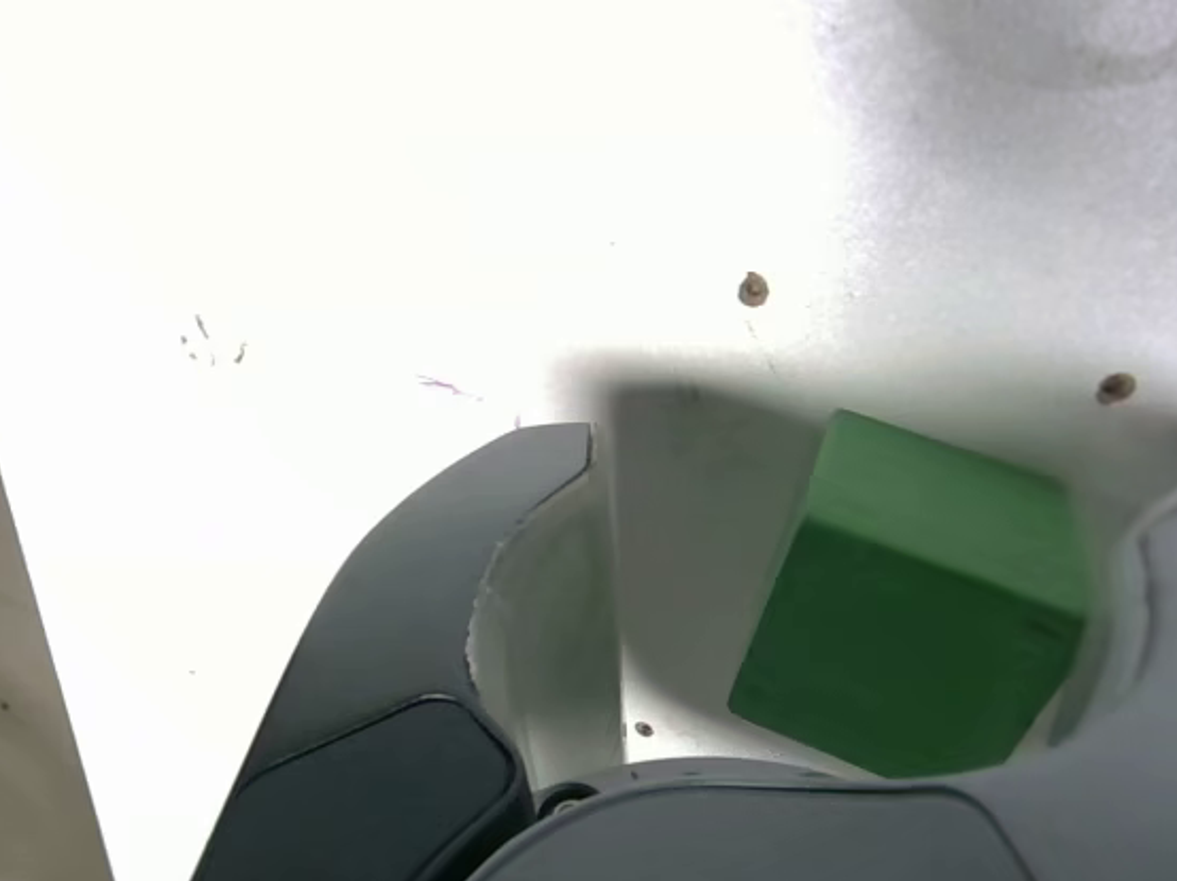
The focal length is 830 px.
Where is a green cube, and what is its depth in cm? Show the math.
Pixel: (914, 616)
Edge pixels: (785, 561), (1073, 664)
Size in the image = sqrt((1073 - 785)**2 + (664 - 561)**2) = 306 px
Real size ~ 4.0 cm
Distance = focal length * real size / size in the image = 830 * 4.0 / 306 = 10.8 cm
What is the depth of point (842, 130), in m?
0.124
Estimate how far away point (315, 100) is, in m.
0.151
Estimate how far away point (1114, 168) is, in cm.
11.5
